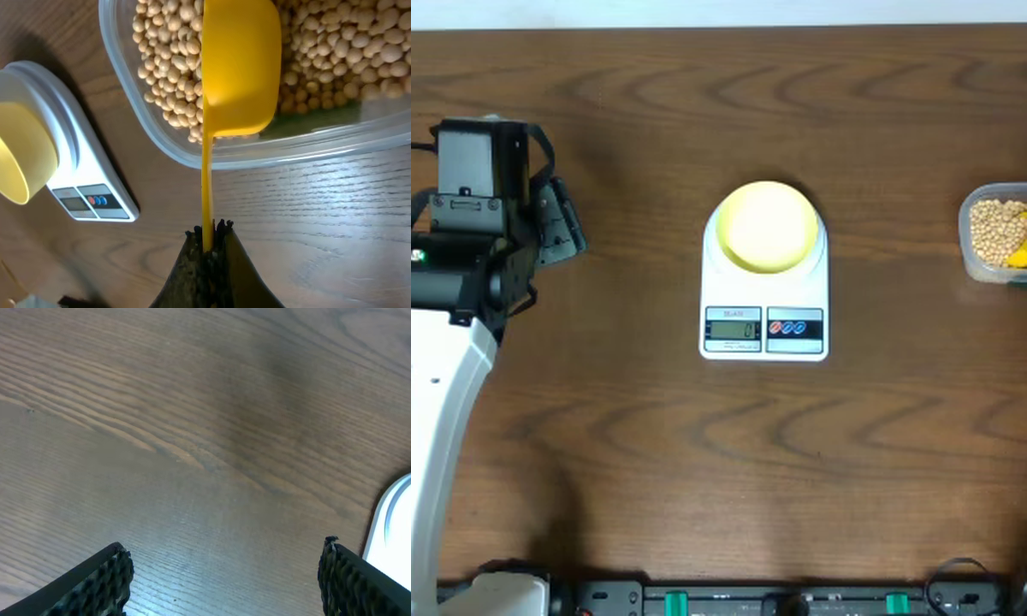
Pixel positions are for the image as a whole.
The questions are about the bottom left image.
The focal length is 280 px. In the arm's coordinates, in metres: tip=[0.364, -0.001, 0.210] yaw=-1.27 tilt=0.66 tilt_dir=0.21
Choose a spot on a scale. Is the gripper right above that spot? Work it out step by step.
Scale: at (395, 521)
Spot straight below the gripper: (210, 532)
Error right in the image ≈ 0.190 m
Error up in the image ≈ 0.012 m
Image right, in the arm's axes = (cos(yaw), sin(yaw)) = (cos(-1.27), sin(-1.27)) = (0.296, -0.955)
Image up, in the arm's axes = (-sin(yaw), cos(yaw)) = (0.955, 0.296)
Move = error right * image right + error up * image up = 0.190 * (0.296, -0.955) + 0.012 * (0.955, 0.296) = (0.068, -0.178) m
New position = tip + move = (0.364, -0.001) + (0.068, -0.178) = (0.432, -0.179) m
Distance to move = sqrt(0.068^2 + (-0.178)^2) = 0.191 m
Lined up (within 0.02 m)? 0.191 >= 0.02, so no
